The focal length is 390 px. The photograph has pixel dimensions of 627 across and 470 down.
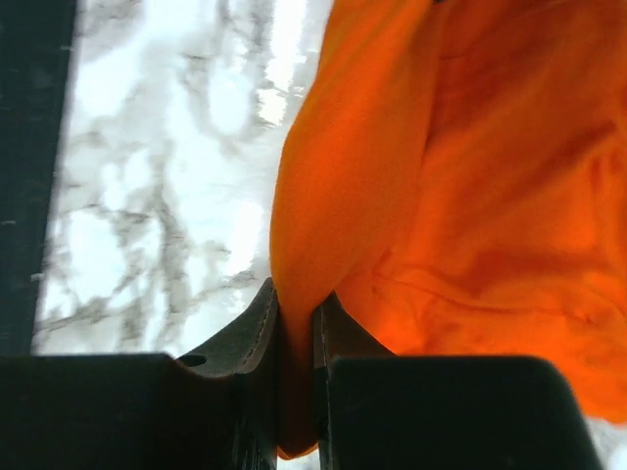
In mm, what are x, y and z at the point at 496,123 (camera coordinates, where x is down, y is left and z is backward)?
(-54, -86, -182)

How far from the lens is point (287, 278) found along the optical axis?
11.5 cm

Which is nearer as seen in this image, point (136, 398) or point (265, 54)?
point (136, 398)

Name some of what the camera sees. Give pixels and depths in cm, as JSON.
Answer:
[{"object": "t-shirt", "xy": [470, 176], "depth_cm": 18.8}]

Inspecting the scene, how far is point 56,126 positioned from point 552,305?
0.946 ft

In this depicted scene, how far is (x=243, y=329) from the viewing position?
0.312 ft

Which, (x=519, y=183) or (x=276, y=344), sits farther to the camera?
(x=519, y=183)

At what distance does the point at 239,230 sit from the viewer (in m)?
0.217

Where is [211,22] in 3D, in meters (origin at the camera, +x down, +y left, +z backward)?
(-0.114, 0.056, -0.201)

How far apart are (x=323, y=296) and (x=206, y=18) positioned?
0.555ft

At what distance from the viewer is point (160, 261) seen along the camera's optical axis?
0.740ft

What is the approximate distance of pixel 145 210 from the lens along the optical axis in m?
0.222

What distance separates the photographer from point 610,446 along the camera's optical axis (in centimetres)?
21.0

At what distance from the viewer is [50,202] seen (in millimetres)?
229

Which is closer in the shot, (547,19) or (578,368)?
(547,19)

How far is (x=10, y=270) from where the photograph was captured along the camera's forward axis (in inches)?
9.41

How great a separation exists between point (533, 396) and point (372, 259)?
16.1 centimetres

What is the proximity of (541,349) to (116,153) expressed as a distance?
254mm
